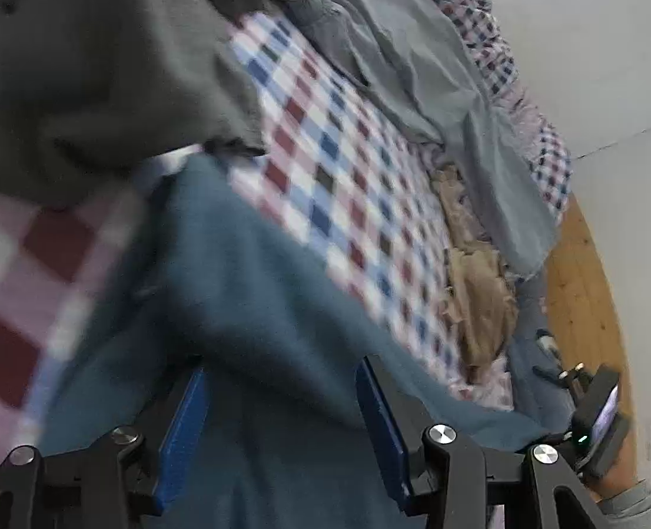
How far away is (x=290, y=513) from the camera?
0.471 feet

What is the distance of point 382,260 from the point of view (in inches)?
13.88

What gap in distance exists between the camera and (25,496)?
0.04 metres

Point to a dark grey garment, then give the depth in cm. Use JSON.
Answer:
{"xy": [99, 40], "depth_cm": 8.3}

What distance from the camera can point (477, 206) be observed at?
800 mm

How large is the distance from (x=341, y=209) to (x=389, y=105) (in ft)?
1.05

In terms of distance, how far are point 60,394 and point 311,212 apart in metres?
0.21

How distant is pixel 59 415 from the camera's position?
8.4cm

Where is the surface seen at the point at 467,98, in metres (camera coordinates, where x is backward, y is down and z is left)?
(-0.680, -0.354, -0.313)

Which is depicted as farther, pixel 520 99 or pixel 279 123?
pixel 520 99

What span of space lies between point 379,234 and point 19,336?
32.3 centimetres

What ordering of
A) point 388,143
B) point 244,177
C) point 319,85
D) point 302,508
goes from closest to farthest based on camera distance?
point 302,508 → point 244,177 → point 319,85 → point 388,143

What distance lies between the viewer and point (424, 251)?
1.524 feet

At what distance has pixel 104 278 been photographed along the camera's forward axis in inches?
4.49

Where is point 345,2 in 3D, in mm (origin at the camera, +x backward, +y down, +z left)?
(-440, -392, -43)

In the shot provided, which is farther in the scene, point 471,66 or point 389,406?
point 471,66

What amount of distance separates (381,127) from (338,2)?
0.665 feet

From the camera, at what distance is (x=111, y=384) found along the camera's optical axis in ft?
0.32
